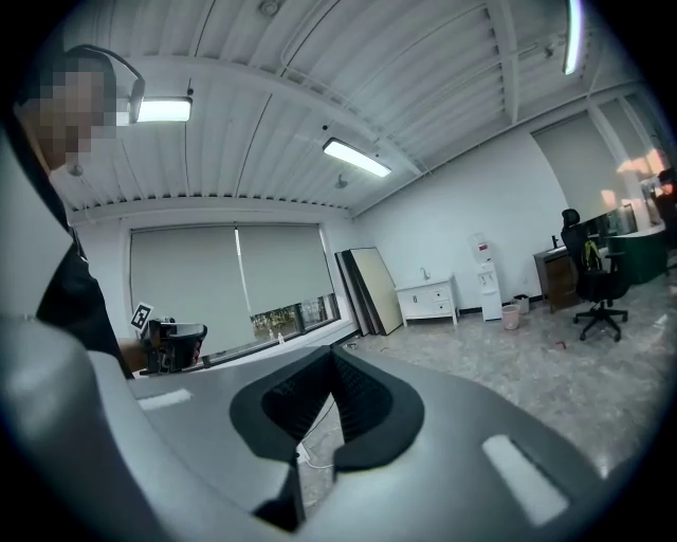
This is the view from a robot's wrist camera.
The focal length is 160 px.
Operator: Find the distance between the spot at pixel (303, 331) and the camera. A rough figure will do.
Robot: 2.8 meters
Operator: What's the camera depth reading for the spot at pixel (242, 299)? A rough figure will do.
Robot: 2.3 meters
Operator: Identify the one closer to the camera: the spot at pixel (354, 229) or the spot at pixel (361, 287).
Robot: The spot at pixel (361, 287)
Operator: Give me the depth of the spot at pixel (193, 263). A rough figure will do.
Robot: 2.0 meters
